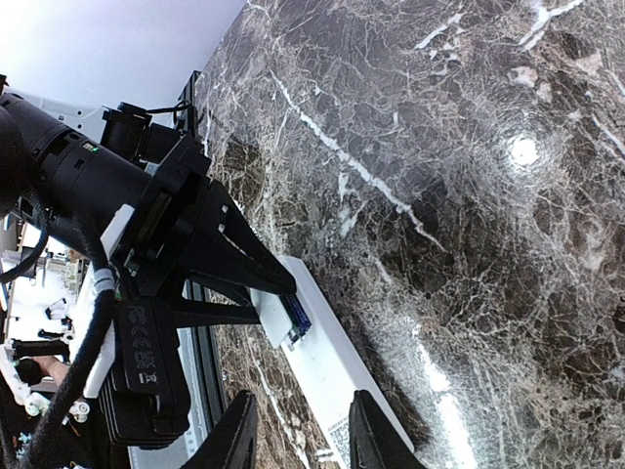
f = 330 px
Question: Is the spot at pixel 474,251 or the spot at pixel 246,140 the nearer one? Return JSON.
Answer: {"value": "spot at pixel 474,251"}

Question: Is the spot at pixel 229,370 or the spot at pixel 102,364 the nearer one? Return JSON.
Answer: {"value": "spot at pixel 102,364"}

Question: Is the spot at pixel 28,200 or the spot at pixel 268,278 the nearer one? Return JSON.
Answer: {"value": "spot at pixel 28,200"}

Question: i need the depth for the spot at pixel 466,179
[mm] Return JSON.
Answer: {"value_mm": 151}

